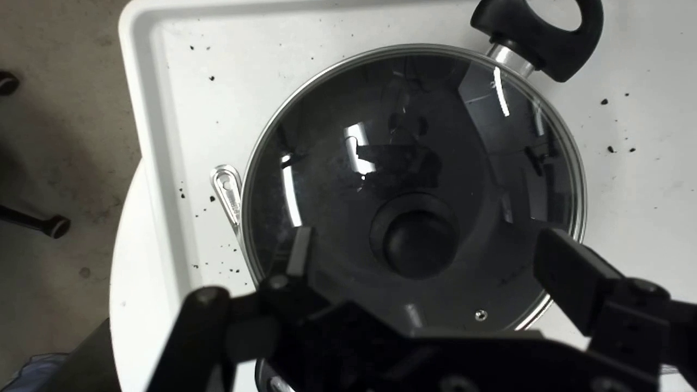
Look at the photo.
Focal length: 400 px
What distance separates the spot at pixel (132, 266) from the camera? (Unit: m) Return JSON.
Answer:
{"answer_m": 0.445}
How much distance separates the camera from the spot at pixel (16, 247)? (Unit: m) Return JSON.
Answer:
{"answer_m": 1.300}
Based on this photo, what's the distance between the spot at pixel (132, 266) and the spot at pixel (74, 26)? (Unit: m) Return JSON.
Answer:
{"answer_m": 1.005}
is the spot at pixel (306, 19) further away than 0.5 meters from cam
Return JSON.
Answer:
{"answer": false}
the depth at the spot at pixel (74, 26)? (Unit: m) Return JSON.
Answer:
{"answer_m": 1.106}
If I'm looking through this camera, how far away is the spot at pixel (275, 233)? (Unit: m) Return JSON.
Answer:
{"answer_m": 0.311}
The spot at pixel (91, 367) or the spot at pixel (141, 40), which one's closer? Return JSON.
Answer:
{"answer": "spot at pixel (141, 40)"}
